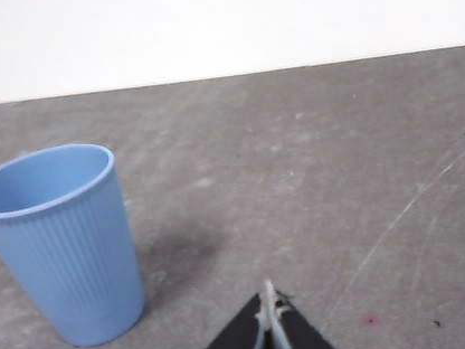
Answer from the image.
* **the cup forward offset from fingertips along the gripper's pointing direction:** 12.1 cm
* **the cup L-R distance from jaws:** 11.0 cm left
